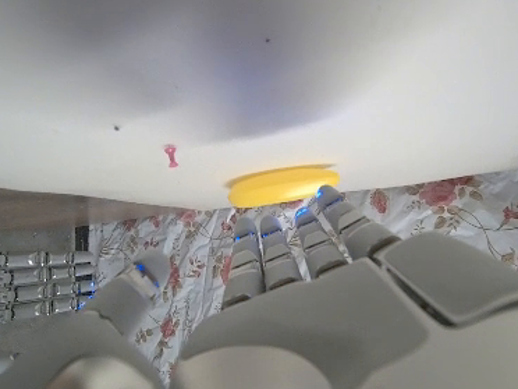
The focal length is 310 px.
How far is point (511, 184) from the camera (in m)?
0.557
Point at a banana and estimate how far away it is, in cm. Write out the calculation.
Position in the image: (281, 184)
Endpoints: (229, 194), (338, 176)
Size in pixels = sqrt((338 - 229)^2 + (194 - 176)^2) = 110 px
True size ≈ 13.5 cm
Distance from the camera = focal length * true size / size in pixels = 310 * 13.5 / 110 = 38.0 cm
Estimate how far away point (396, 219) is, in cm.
61.2
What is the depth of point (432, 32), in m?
0.134
